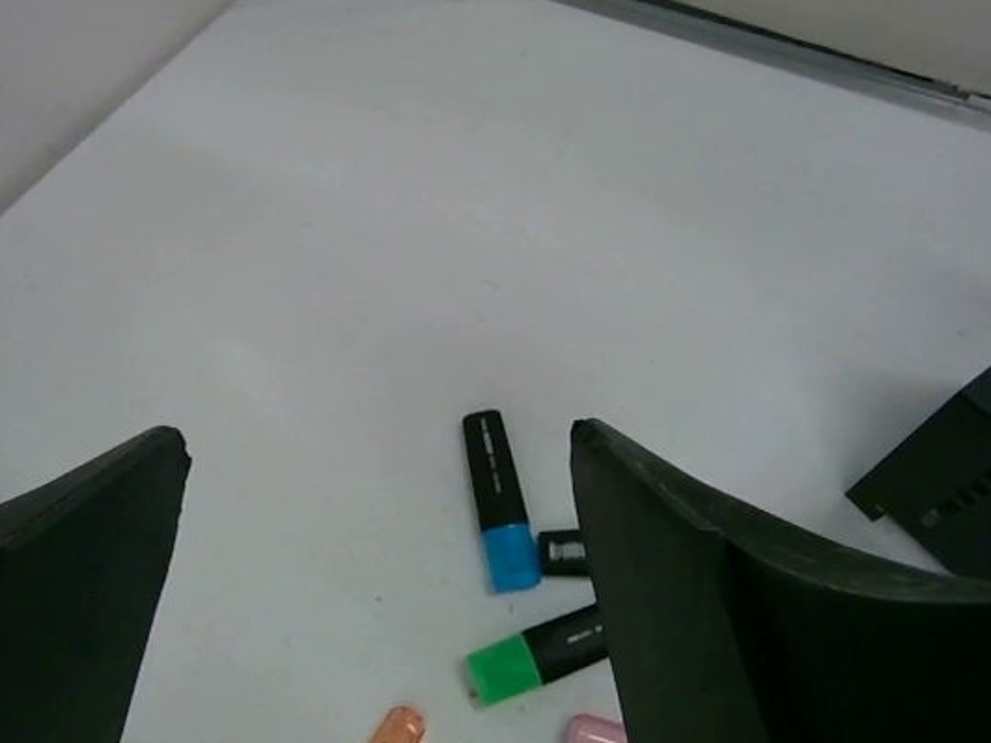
For the blue-capped marker at (x=508, y=544), the width is 1.0 inches.
In this image, the depth of the pink-capped highlighter at (x=596, y=740) is roughly 13.8 inches.
The camera is separated from the blue-capped marker at (x=508, y=544) by 15.5 inches.
